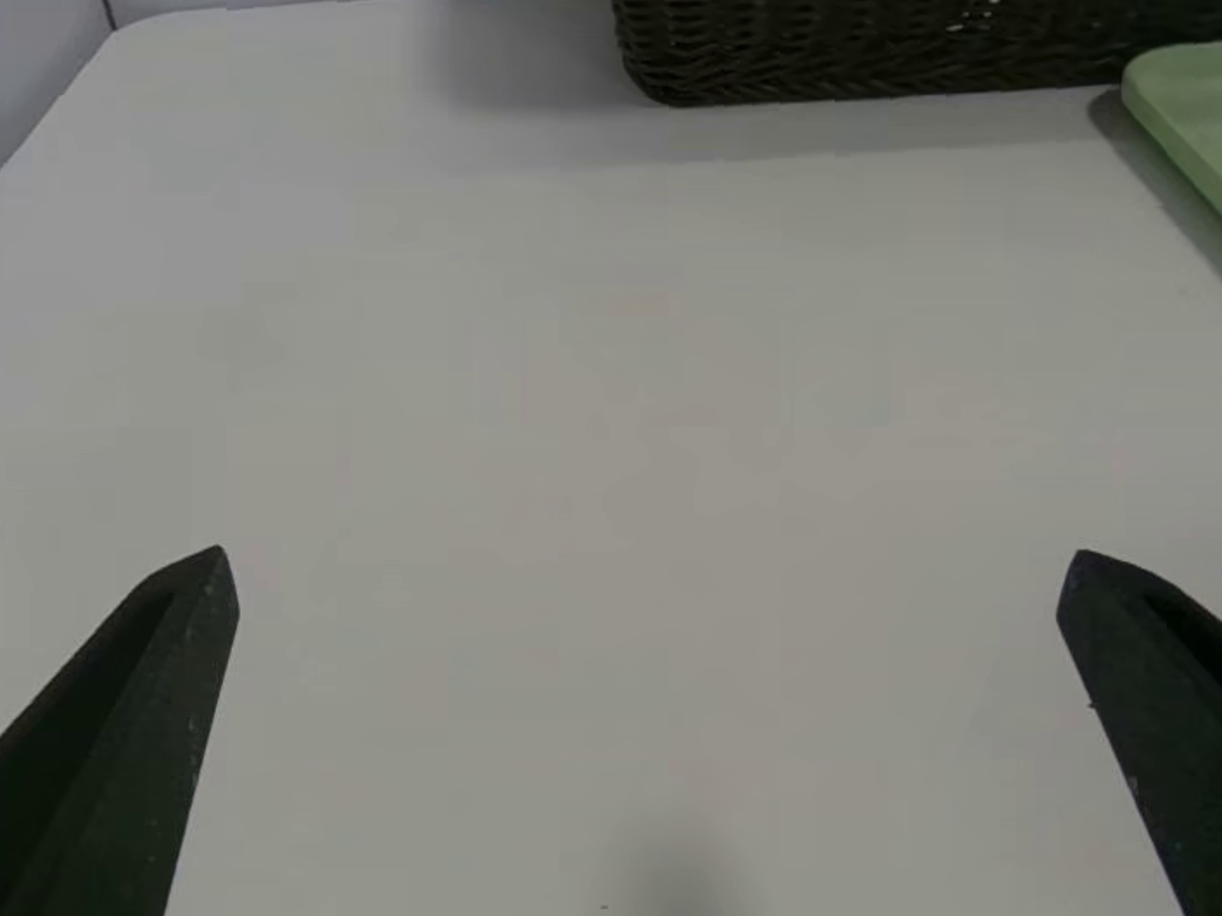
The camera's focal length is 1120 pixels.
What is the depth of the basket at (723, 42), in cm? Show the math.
Real size ≈ 21.0 cm
Opposite edges: (621, 44), (1172, 44)
Apparent size = 1172 - 621 = 551 px
Depth = focal length × real size / apparent size = 1120 × 21.0 / 551 = 42.7 cm
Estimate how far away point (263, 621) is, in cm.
25.3
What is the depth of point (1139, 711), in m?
0.11
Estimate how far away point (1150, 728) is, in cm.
10.4
